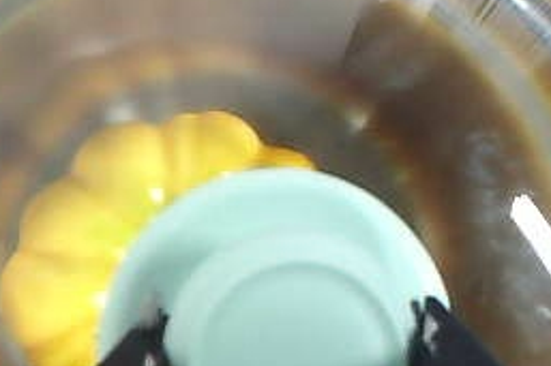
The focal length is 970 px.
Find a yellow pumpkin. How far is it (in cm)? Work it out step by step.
Position in the image: (95, 232)
Edges: (8, 330), (237, 117)
Span in pixels = sqrt((237 - 8)^2 + (330 - 117)^2) = 313 px
Physical span: about 5.8 cm
Depth = focal length * physical span / span in pixels = 970 * 5.8 / 313 = 18.0 cm
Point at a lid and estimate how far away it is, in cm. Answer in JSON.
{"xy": [234, 125], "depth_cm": 19.3}
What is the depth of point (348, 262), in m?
0.108
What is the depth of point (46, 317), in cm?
17.4
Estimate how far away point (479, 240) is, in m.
0.177
